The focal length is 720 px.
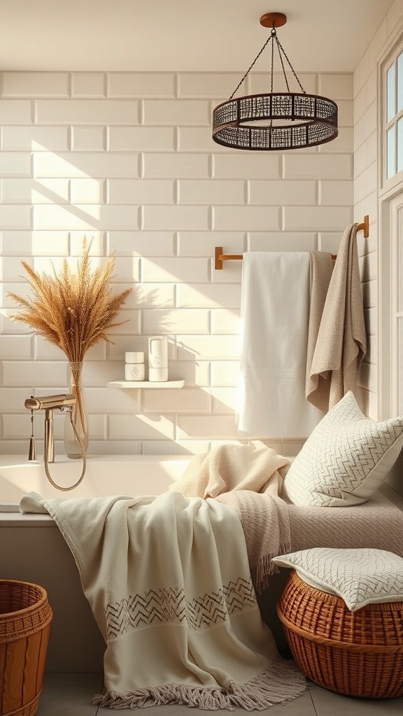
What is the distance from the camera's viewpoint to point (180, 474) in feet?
11.2

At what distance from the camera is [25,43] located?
323 centimetres

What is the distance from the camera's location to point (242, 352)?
354 cm

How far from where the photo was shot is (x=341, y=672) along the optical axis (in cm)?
217

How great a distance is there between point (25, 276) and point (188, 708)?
7.32ft

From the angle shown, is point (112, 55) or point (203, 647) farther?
point (112, 55)

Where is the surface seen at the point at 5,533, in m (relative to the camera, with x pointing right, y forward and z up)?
(-0.65, 2.41, -0.59)

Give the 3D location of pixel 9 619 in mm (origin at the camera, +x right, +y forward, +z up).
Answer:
(-538, 2031, -733)

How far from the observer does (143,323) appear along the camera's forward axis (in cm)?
364

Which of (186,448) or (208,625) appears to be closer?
(208,625)

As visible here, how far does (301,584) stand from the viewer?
2.28 metres

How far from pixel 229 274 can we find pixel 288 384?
0.63 metres

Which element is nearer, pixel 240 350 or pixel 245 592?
pixel 245 592

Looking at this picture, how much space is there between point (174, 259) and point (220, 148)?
1.95ft

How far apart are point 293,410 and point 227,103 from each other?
157 centimetres

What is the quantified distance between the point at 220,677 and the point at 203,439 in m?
1.51

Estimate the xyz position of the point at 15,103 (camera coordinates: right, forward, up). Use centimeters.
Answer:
(-92, 359, 126)

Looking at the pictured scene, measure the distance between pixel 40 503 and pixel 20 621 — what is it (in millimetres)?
461

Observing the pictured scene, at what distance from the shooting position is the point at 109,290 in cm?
360

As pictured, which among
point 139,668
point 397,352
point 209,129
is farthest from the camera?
point 209,129

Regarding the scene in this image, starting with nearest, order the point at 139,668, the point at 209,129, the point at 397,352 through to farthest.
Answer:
1. the point at 139,668
2. the point at 397,352
3. the point at 209,129

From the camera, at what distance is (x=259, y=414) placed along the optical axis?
11.6 ft

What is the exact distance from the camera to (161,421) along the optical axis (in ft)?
12.0
